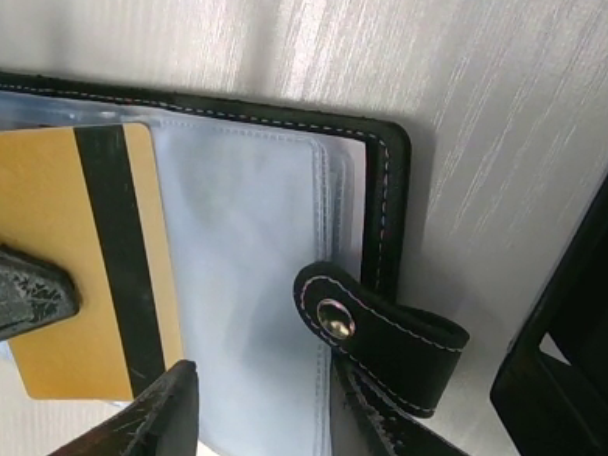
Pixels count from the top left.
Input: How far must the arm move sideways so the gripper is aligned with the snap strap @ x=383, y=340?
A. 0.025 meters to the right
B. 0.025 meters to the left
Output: A
